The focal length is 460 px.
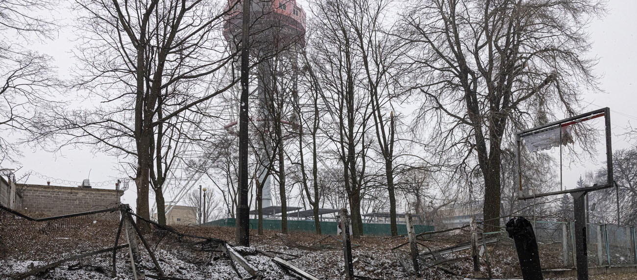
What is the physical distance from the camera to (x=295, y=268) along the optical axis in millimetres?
9438

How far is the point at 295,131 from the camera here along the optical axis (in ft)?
72.7

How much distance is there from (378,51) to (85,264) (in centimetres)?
1628

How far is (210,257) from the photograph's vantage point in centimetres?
941

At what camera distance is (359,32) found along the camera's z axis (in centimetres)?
1997

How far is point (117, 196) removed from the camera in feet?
106

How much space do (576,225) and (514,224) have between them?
1.26 meters

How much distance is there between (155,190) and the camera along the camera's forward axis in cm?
1877

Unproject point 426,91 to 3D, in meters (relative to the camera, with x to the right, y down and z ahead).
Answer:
(4.34, -1.94, 18.73)

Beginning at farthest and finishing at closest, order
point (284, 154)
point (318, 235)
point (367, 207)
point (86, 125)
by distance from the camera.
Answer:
1. point (367, 207)
2. point (284, 154)
3. point (318, 235)
4. point (86, 125)

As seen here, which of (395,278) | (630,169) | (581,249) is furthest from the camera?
(630,169)

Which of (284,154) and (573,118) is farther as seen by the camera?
(284,154)

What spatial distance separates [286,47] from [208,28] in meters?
2.58

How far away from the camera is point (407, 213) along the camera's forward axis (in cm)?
1054

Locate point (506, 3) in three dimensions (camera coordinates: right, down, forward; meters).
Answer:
(6.65, -4.83, 16.41)

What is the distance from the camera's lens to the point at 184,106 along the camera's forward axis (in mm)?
14023

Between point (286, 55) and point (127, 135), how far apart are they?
274 inches

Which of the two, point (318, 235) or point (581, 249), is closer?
point (581, 249)

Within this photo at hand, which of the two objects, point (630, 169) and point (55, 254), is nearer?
point (55, 254)

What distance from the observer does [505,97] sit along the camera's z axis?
52.8ft

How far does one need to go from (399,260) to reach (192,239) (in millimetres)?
5441

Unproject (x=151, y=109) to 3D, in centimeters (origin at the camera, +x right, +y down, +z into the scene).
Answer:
(-494, -91, 1371)

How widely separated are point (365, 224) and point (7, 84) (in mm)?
28243
